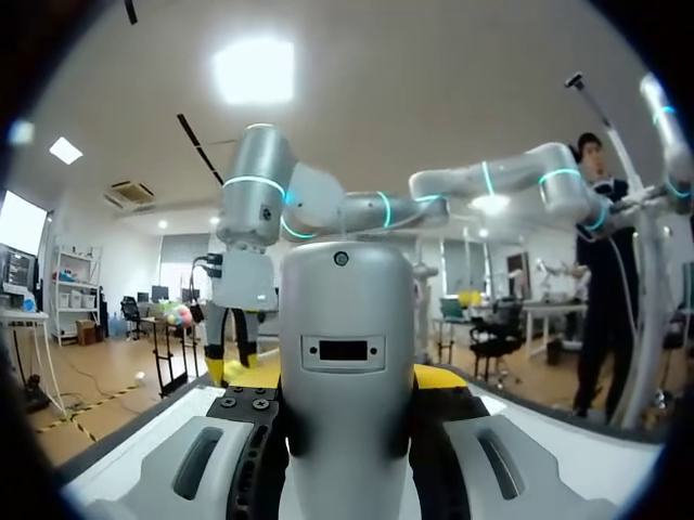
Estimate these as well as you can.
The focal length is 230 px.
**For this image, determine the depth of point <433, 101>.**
162.5 centimeters

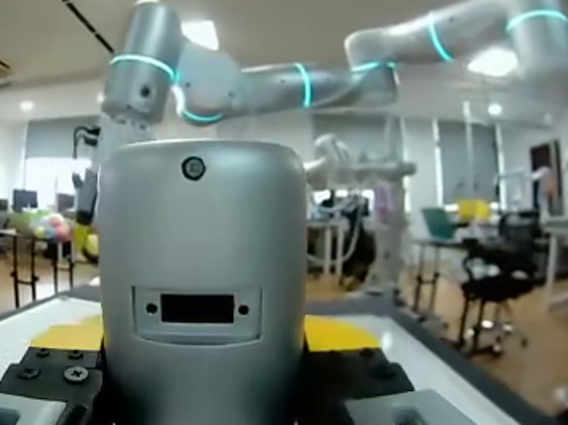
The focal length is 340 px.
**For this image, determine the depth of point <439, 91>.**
444.2 centimeters

